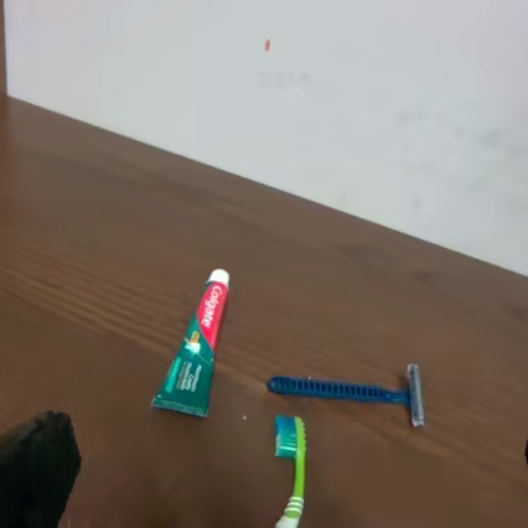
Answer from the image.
With x increasing to the right across the image, is the x-coordinate of the blue ribbed handle less than that of the toothpaste tube?

no

Would denying that the blue ribbed handle is to the right of the toothpaste tube be a mistake?

yes

